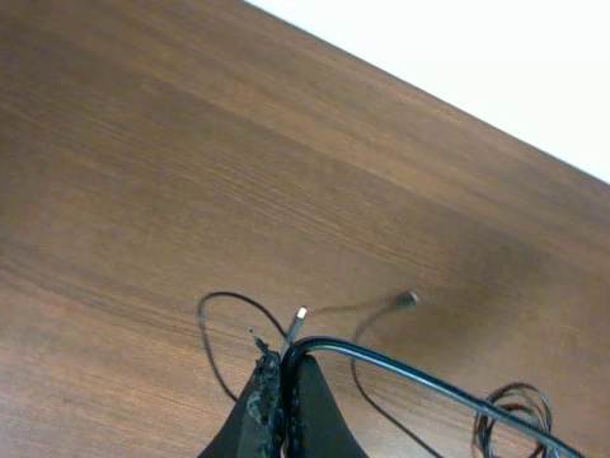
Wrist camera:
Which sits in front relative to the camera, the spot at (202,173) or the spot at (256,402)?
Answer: The spot at (256,402)
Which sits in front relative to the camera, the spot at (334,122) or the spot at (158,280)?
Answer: The spot at (158,280)
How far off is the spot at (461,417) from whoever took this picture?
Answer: 0.533 meters
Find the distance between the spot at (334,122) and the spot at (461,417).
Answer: 0.416 meters
